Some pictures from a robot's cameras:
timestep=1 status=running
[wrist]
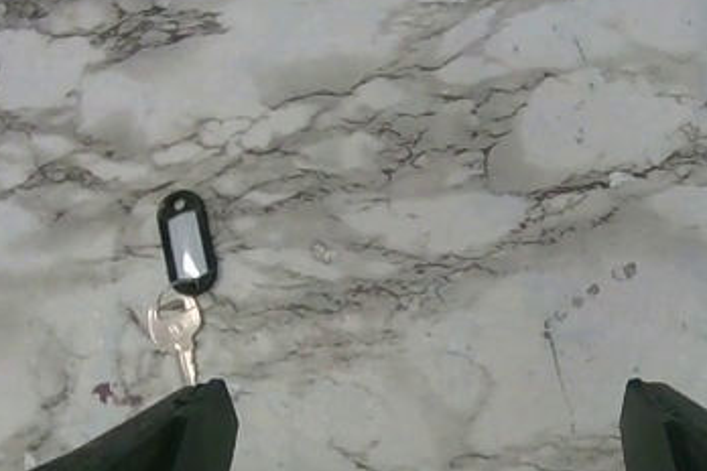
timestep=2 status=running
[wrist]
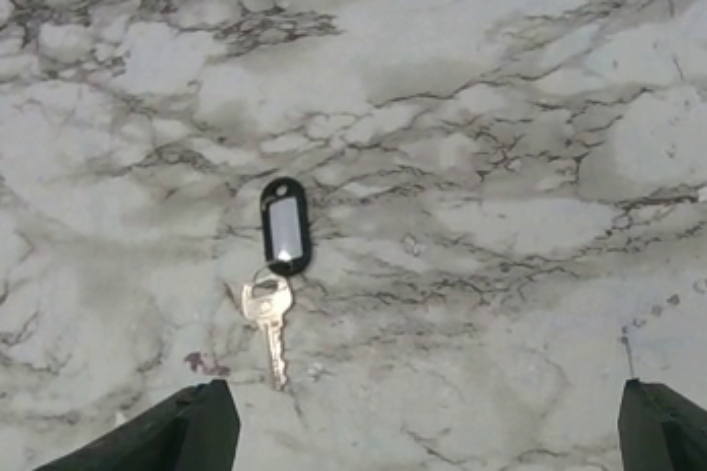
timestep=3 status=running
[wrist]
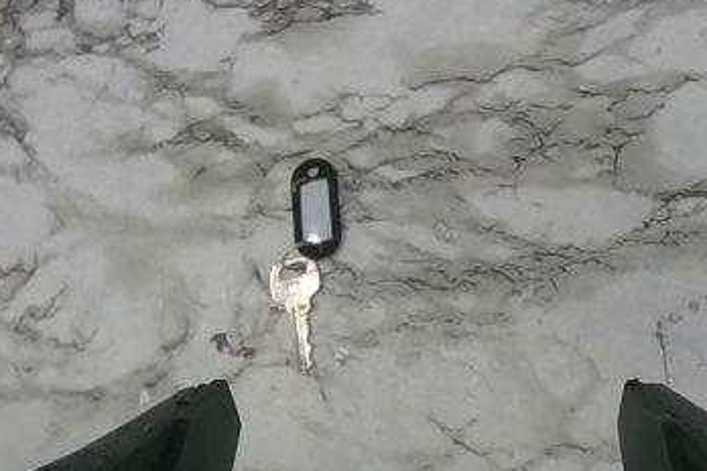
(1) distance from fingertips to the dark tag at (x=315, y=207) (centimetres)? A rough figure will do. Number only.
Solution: 23
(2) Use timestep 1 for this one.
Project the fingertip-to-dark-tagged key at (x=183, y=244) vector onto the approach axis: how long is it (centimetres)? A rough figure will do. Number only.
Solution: 16
